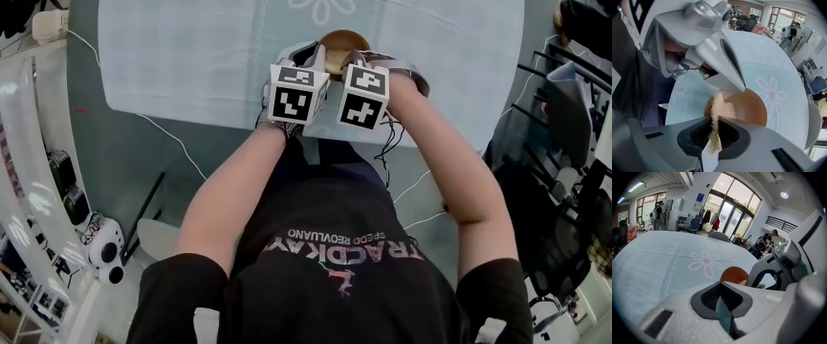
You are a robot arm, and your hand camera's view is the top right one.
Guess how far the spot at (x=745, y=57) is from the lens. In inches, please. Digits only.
9.2
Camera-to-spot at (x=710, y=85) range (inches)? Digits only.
7.2
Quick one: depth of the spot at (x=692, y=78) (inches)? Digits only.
7.8
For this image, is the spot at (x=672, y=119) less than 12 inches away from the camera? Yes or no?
Yes
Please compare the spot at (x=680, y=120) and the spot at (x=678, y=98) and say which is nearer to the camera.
spot at (x=680, y=120)
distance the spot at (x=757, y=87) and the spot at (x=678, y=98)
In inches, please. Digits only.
10.4
